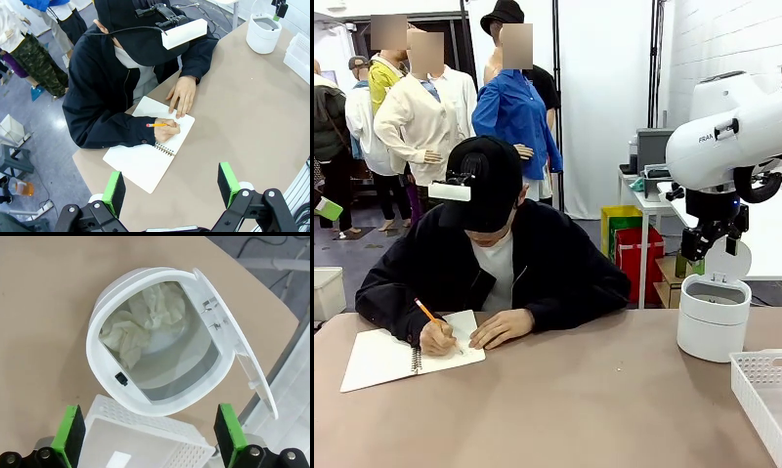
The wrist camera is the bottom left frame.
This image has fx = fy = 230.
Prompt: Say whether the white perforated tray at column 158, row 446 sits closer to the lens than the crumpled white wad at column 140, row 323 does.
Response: No.

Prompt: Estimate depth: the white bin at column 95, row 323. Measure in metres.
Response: 0.188 m.

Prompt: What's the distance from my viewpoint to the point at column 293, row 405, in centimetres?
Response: 129.4 cm.

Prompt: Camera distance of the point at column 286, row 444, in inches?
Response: 47.6 in.

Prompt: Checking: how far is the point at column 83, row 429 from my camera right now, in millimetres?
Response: 132 mm.

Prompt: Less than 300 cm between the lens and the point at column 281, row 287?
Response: Yes.

